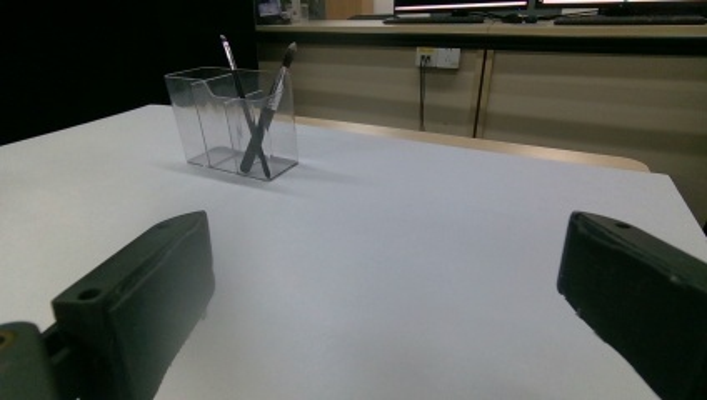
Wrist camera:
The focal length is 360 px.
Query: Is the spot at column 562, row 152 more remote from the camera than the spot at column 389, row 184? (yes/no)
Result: yes
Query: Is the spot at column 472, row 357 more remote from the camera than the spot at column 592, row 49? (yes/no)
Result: no
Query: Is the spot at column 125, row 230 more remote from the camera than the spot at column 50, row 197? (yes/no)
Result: no
